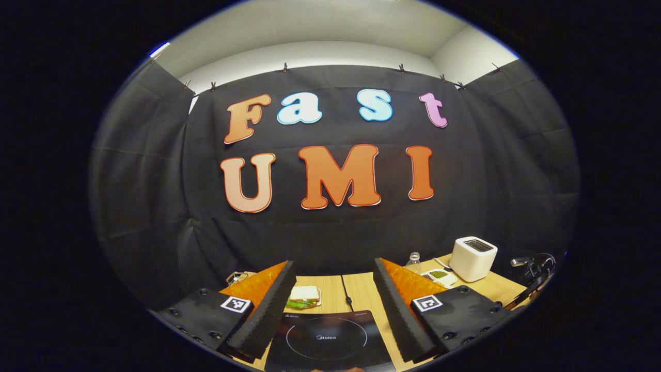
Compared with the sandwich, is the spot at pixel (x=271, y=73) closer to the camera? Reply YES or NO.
NO.
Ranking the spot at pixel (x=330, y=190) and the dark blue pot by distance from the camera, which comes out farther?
Not found.
